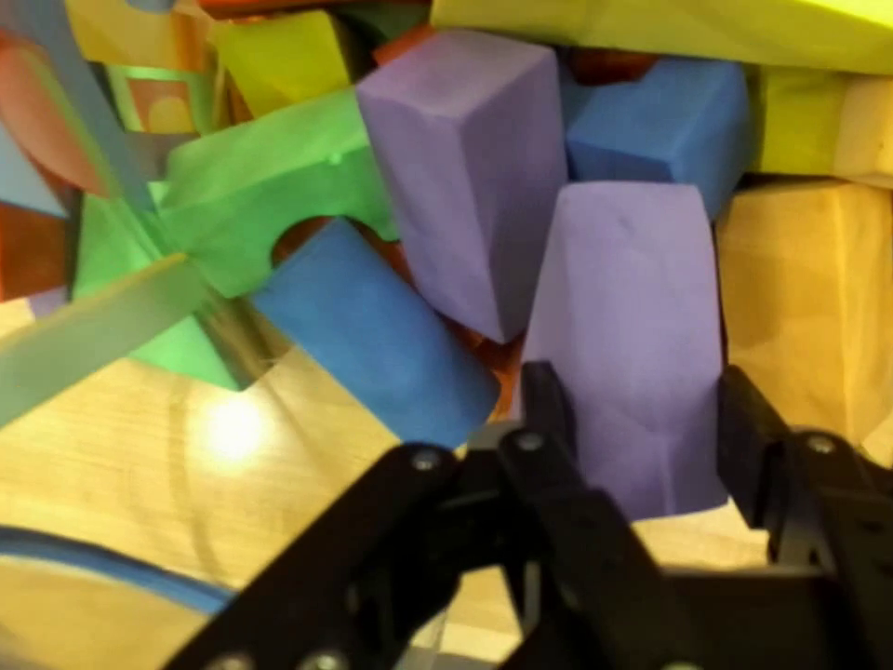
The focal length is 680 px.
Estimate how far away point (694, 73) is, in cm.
17.9
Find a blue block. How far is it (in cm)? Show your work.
Position in the image: (339, 303)
Opposite edges: (341, 383), (425, 303)
Span in pixels = √((425 - 341)² + (383 - 303)²) = 116 px
Real span ≈ 3.7 cm
Distance = focal length × real span / span in pixels = 680 × 3.7 / 116 = 21.7 cm
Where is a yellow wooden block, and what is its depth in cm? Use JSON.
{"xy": [806, 231], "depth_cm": 19.2}
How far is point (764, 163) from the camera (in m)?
0.199
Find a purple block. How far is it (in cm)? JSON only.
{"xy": [459, 103], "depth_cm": 15.5}
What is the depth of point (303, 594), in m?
0.086
